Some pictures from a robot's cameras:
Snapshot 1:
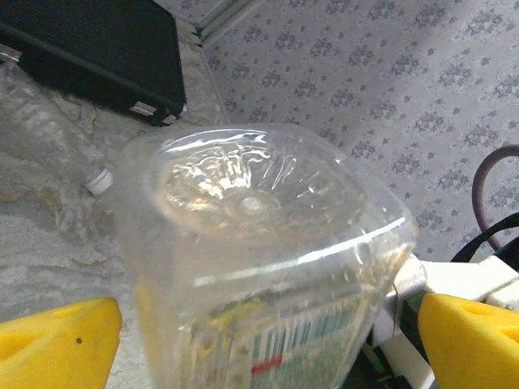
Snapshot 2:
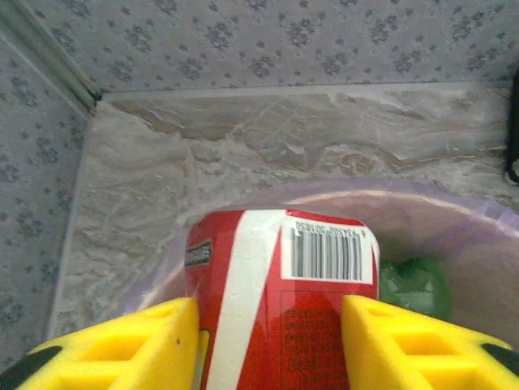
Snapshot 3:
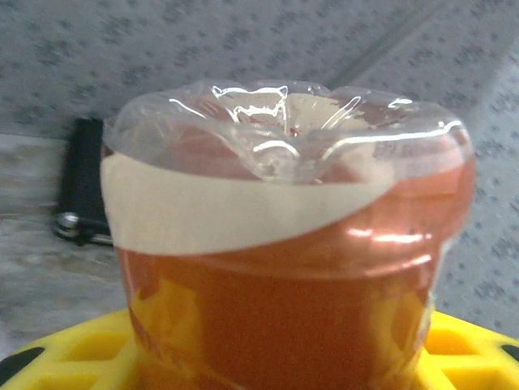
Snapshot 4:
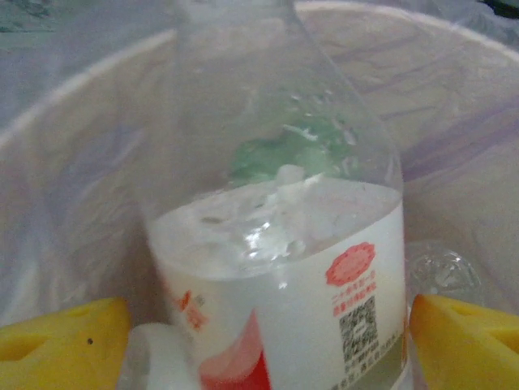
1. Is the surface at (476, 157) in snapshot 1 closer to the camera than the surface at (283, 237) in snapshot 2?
no
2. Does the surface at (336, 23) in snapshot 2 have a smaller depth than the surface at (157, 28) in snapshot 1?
yes
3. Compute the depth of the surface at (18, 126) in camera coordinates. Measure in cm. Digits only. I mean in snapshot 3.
49.6
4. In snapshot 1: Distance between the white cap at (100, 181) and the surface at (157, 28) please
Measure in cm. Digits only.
28.2
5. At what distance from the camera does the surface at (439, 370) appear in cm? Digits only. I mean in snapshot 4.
7.9
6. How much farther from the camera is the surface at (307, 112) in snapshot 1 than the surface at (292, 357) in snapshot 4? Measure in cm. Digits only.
62.2
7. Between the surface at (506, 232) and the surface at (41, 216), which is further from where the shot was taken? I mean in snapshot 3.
surface at (506, 232)
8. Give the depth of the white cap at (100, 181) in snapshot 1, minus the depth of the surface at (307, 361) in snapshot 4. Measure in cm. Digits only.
29.9
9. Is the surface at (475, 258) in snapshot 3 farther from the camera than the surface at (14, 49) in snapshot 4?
yes
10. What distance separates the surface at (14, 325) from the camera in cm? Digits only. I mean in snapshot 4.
7.3
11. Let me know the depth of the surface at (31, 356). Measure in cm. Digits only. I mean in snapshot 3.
6.1
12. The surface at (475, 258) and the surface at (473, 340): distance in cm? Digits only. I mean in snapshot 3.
66.2
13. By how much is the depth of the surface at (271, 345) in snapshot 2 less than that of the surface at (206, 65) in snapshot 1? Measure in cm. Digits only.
64.2
